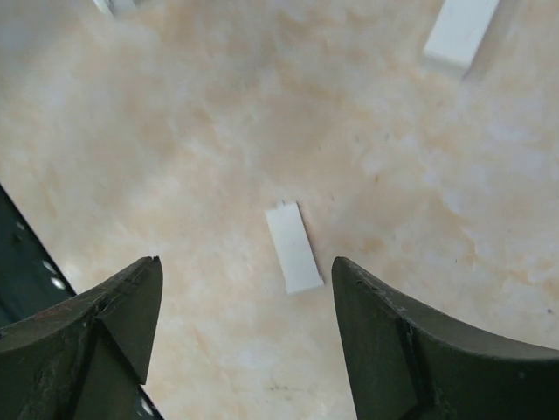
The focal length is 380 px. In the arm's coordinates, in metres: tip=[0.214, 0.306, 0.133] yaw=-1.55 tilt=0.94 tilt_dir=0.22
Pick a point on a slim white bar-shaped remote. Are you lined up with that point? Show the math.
Slim white bar-shaped remote: pixel (293, 251)
Where the gripper would land if it went straight down: (290, 250)
Error right in the picture ~ 0.003 m
Error up in the picture ~ -0.001 m
Picture right, in the arm's axes = (cos(yaw), sin(yaw)) = (cos(-1.55), sin(-1.55)) = (0.021, -1.000)
Picture up, in the arm's axes = (-sin(yaw), cos(yaw)) = (1.000, 0.021)
Move = error right * picture right + error up * picture up = 0.003 * (0.021, -1.000) + (-0.001) * (1.000, 0.021) = (-0.001, -0.003) m
Goal = tip + move = (0.214, 0.306) + (-0.001, -0.003) = (0.213, 0.303) m
Distance to move = sqrt((-0.001)**2 + (-0.003)**2) = 0.003 m
Lined up (within 0.02 m)? 0.003 < 0.02, so yes
